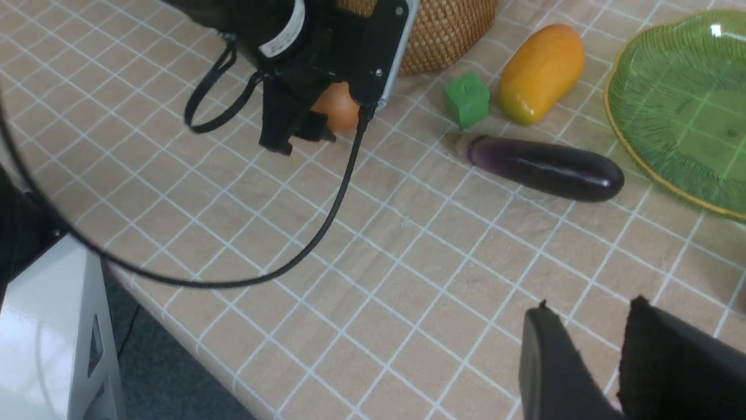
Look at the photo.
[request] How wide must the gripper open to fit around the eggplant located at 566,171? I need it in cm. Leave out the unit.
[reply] 4.2
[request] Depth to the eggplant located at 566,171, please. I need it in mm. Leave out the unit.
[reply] 463
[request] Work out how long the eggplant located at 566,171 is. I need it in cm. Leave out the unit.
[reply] 15.7
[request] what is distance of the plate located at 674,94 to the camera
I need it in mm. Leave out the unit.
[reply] 540
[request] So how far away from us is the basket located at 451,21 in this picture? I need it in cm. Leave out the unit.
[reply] 54.1
